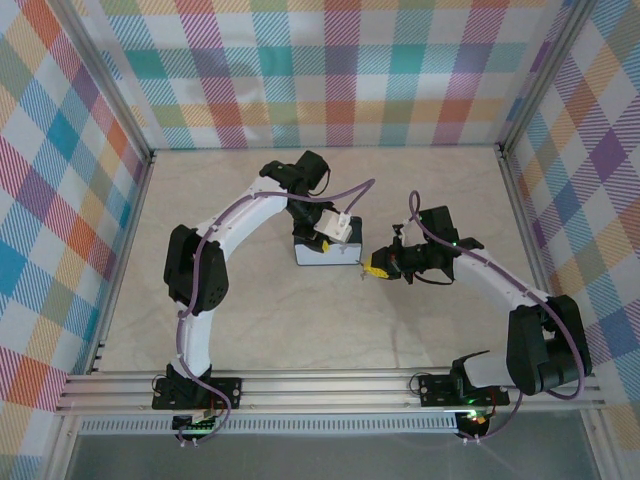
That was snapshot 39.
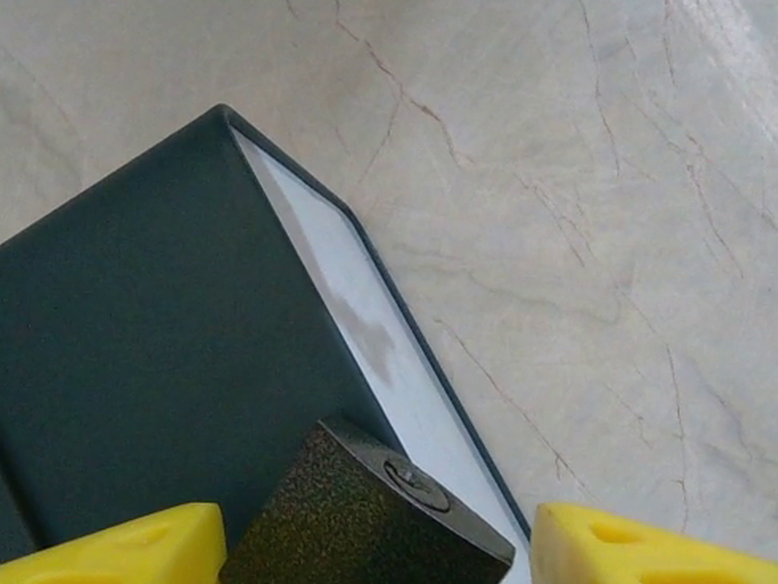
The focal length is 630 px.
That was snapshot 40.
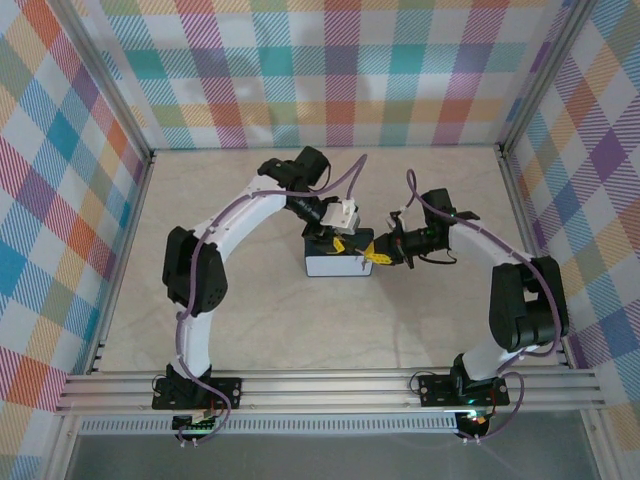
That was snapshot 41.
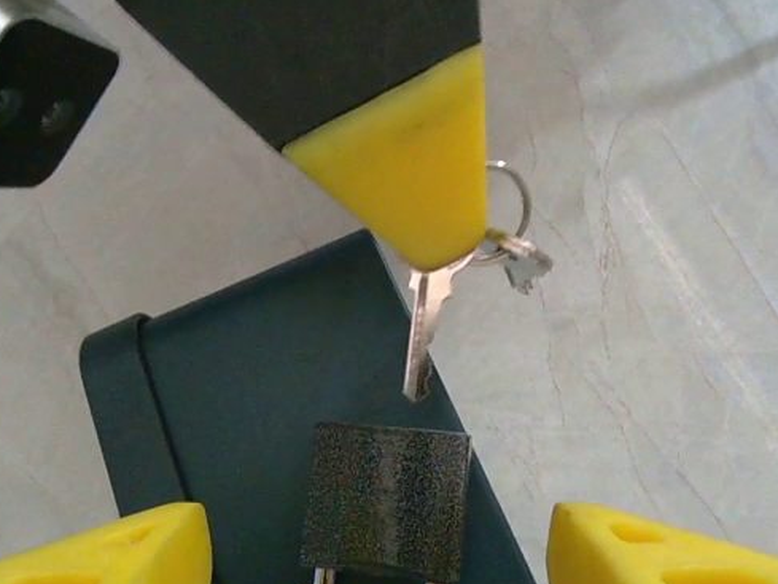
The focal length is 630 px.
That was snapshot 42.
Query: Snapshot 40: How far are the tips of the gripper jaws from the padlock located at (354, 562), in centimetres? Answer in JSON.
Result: {"value_cm": 1.7}
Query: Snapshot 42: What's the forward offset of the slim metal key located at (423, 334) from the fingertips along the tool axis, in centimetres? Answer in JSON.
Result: {"value_cm": 3.7}
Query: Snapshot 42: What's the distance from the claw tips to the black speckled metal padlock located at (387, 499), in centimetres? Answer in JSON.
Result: {"value_cm": 2.9}
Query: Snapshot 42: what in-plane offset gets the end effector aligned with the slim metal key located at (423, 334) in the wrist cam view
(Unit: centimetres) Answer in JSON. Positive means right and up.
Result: {"right_cm": 0.9, "up_cm": 1.4}
